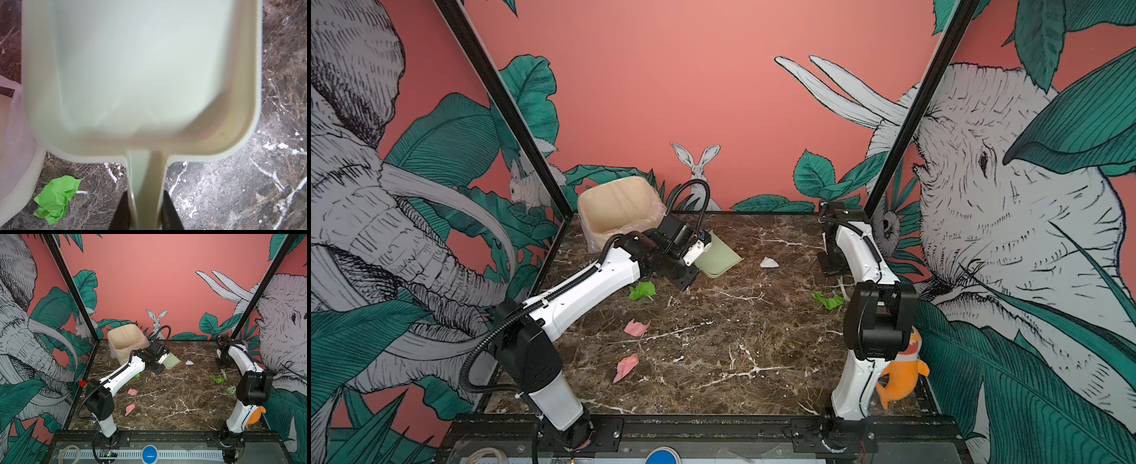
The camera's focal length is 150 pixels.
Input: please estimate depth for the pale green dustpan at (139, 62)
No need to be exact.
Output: approximately 95mm
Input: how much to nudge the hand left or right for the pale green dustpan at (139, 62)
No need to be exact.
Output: left: 3mm
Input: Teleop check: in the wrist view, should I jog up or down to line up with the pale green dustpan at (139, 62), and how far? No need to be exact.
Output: up: 71mm
